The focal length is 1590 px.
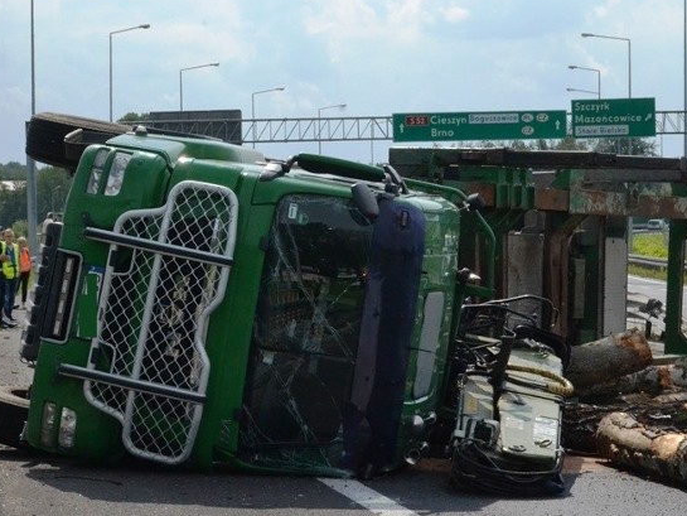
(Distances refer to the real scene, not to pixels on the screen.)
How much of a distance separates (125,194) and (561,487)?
3.38m

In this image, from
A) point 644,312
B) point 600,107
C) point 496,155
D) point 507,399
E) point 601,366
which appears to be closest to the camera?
point 507,399

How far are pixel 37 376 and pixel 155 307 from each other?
0.92 metres

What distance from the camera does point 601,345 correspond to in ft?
46.4

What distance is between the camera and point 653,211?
60.6 feet

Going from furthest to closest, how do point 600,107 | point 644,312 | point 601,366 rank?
point 600,107 → point 644,312 → point 601,366

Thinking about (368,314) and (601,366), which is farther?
(601,366)

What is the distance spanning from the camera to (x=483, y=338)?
12.6m

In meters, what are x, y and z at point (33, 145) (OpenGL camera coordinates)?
(-2.58, 0.93, -13.30)

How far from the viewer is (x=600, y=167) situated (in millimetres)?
17872

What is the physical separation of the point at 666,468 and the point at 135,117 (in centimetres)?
6739

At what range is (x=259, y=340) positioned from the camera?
397 inches

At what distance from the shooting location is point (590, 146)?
72007 millimetres

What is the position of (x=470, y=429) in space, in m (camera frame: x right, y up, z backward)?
(0.83, -1.12, -10.42)

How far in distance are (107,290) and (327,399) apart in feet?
5.13

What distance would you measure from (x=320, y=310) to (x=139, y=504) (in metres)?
1.84

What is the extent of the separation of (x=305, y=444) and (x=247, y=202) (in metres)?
1.61

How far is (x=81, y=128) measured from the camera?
1319 cm

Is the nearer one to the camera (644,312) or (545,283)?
(545,283)

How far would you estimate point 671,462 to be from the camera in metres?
10.8

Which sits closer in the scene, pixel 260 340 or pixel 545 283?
pixel 260 340

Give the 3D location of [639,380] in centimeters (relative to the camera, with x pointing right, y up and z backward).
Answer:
(268, -111, -1439)

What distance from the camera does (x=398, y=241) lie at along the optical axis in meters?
10.3
